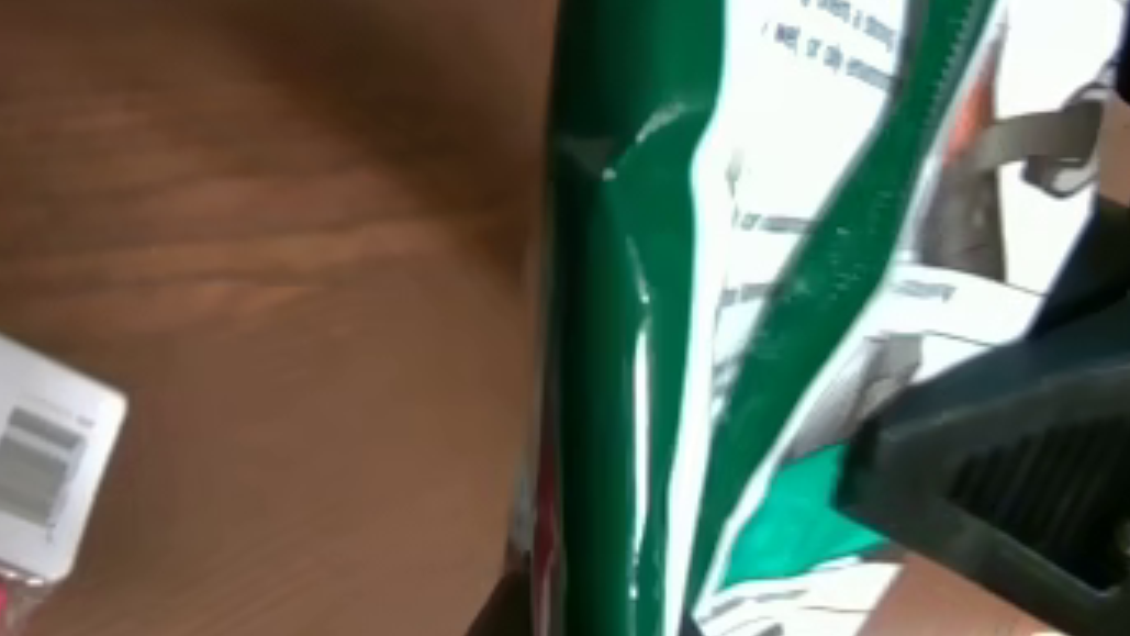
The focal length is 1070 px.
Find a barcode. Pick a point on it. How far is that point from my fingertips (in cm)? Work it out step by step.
Where the fingertips would meet: at (578, 628), depth ~ 9.5 cm
Barcode: at (41, 446), depth ~ 33.7 cm
Forward = object depth - fingertip depth = 33.7 - 9.5 = 24.2 cm
Right of the fingertips ~ -17.2 cm
Down from the fingertips ~ 2.9 cm
Straight-line distance = sqrt(forward**2 + right**2 + down**2) = sqrt(24.2**2 + (-17.2)**2 + 2.9**2) = 29.8 cm
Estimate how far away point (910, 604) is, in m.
0.733
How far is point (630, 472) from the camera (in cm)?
6.9
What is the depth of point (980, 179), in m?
0.140
